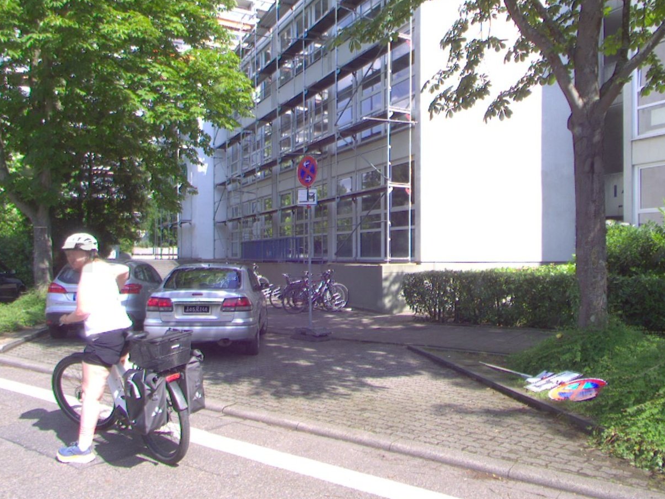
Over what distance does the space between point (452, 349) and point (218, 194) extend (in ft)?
78.9

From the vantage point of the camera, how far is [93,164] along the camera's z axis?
18.7 metres

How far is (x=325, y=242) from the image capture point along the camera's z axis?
69.5 feet

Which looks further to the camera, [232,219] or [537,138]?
[232,219]

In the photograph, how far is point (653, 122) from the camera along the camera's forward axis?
1655 centimetres

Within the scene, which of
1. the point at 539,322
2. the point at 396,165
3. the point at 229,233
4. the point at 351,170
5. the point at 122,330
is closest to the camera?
the point at 122,330

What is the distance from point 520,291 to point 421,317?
3281 millimetres

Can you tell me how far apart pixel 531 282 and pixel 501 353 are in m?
2.76

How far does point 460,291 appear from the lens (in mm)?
11792

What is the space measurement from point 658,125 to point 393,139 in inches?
326

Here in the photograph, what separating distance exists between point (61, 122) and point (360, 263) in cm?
953

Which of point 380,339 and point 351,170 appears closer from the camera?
point 380,339

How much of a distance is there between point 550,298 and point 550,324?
528 millimetres

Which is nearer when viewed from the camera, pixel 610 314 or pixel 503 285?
pixel 610 314

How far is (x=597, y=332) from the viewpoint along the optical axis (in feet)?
20.6

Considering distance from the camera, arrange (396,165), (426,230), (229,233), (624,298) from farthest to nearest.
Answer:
(229,233)
(396,165)
(426,230)
(624,298)

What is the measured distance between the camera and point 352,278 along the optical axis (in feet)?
52.8

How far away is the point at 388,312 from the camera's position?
47.7 ft

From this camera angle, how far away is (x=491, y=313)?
1138 cm

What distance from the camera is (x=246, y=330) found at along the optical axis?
7.99 meters

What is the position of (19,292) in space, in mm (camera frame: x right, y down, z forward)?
(-9308, 1228, 16744)

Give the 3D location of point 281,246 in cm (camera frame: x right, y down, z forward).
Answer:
(-184, -9, 2006)

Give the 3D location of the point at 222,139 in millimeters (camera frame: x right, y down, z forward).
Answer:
(-6199, -5995, 31262)
